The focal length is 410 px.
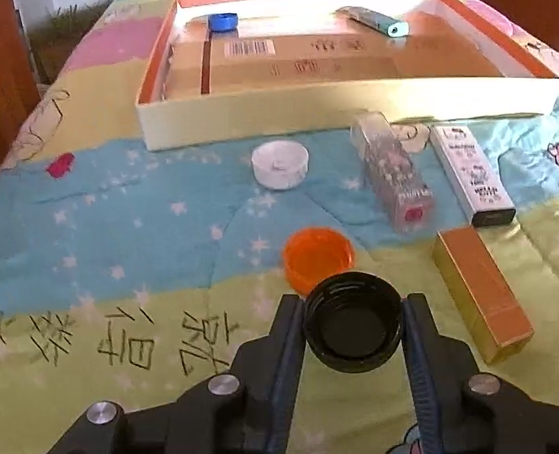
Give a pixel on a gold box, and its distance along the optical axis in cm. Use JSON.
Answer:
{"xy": [483, 294], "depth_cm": 14.8}

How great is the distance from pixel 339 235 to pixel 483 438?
12.6 centimetres

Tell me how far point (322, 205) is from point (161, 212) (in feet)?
0.279

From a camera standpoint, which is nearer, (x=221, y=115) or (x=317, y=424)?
(x=317, y=424)

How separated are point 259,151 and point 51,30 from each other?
2.044 metres

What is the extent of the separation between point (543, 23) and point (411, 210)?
2.445 ft

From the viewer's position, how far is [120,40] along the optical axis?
1.252 feet

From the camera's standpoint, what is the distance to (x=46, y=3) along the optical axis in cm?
158.7

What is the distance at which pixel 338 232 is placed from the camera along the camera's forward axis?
0.596ft

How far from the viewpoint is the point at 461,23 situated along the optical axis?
14.14 inches

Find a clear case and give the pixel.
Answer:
(393, 177)

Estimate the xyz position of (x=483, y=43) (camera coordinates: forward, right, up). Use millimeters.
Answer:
(329, 190, 176)

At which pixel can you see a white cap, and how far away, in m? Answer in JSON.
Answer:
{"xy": [280, 165], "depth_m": 0.217}

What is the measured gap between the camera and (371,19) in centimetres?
35.5

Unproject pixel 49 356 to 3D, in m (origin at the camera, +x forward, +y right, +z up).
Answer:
(0.154, -0.103, -0.057)

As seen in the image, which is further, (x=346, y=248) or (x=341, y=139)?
(x=341, y=139)

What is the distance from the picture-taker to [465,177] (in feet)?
0.668

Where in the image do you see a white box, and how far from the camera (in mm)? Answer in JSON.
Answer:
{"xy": [471, 177], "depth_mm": 203}

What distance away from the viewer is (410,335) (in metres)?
0.095

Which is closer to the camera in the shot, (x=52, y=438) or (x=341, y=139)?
(x=52, y=438)

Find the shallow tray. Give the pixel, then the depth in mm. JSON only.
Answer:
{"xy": [346, 113], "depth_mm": 246}

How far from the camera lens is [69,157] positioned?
0.246 metres

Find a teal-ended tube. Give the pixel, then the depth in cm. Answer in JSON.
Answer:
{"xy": [377, 21], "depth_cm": 34.8}
